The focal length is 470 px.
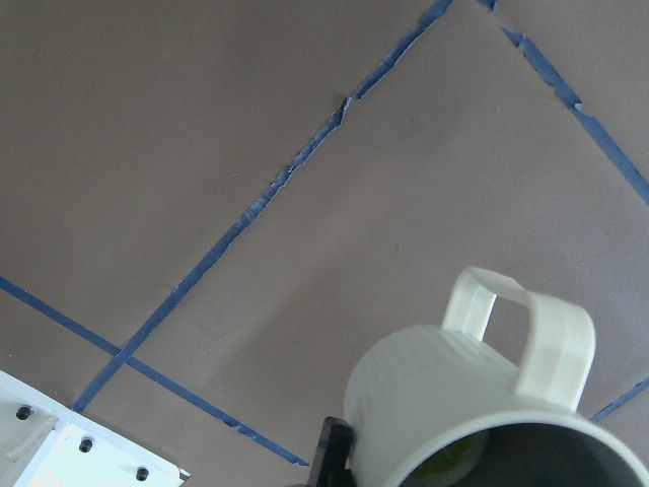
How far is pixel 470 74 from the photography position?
32.9cm

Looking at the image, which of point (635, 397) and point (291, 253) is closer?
point (291, 253)

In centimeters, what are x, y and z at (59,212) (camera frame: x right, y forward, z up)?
(-19.9, 35.2, 2.5)

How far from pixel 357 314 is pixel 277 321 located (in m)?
0.069

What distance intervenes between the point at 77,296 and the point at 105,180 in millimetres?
105

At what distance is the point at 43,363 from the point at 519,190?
1.383ft

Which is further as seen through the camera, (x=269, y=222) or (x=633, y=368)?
(x=633, y=368)

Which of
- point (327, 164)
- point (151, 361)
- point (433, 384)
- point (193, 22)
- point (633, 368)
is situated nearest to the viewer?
point (433, 384)

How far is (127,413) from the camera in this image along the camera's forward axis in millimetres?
432

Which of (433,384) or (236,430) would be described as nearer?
(433,384)

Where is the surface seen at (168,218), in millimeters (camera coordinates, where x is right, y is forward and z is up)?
(-119, 359, 21)

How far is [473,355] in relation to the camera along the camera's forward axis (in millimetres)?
175

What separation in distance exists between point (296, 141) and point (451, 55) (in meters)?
0.122

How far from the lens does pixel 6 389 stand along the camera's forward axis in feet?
1.323

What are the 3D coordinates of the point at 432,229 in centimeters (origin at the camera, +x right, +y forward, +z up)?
(8.5, 37.5, 1.3)

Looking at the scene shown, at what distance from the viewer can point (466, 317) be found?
0.828 feet

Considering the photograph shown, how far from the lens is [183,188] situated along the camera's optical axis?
0.350 m

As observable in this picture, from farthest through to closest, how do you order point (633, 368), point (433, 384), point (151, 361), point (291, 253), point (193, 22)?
1. point (633, 368)
2. point (151, 361)
3. point (291, 253)
4. point (193, 22)
5. point (433, 384)

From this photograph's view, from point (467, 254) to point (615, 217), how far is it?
0.121m

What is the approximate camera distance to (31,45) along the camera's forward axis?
0.306 metres

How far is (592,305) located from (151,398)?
1.317ft

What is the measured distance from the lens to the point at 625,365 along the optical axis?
1.457ft

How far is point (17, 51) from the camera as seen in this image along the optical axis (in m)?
0.307
